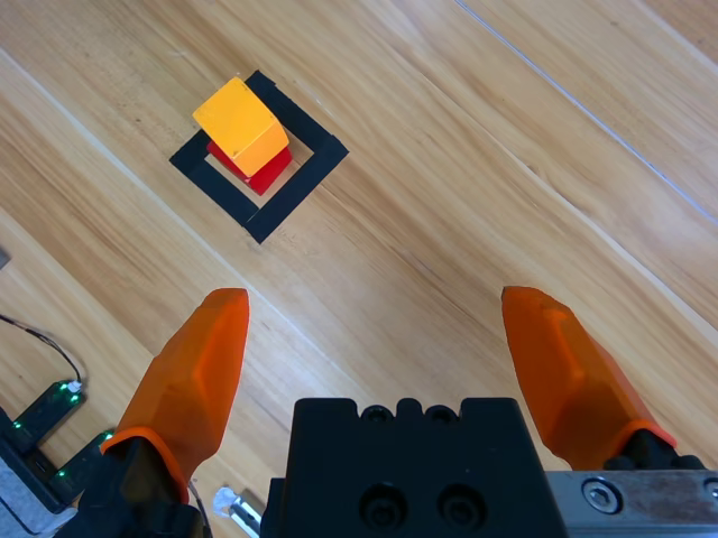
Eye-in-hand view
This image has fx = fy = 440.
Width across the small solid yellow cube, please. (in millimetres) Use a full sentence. To grasp the small solid yellow cube, the gripper must open about 53mm.
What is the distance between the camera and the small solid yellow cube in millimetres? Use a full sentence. The scene depth at the small solid yellow cube is 270mm.
